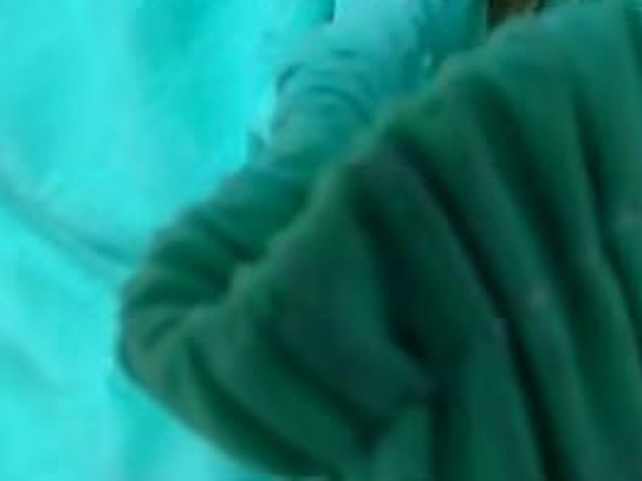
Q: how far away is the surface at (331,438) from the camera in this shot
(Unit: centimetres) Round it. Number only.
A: 6
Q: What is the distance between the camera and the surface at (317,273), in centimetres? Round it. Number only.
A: 6
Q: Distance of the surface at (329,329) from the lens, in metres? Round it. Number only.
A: 0.06
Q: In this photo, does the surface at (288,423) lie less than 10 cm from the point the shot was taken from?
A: yes
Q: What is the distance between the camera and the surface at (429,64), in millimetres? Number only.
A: 73
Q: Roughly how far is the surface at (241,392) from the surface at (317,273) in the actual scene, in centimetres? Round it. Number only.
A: 1
